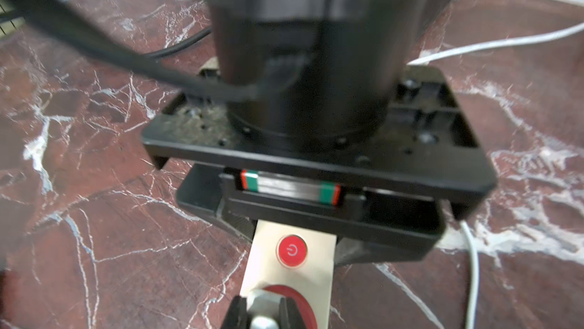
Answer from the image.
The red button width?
17 mm.
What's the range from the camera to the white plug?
77 mm.
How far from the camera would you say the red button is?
131 mm.
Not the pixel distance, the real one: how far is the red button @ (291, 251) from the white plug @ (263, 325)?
57 mm.
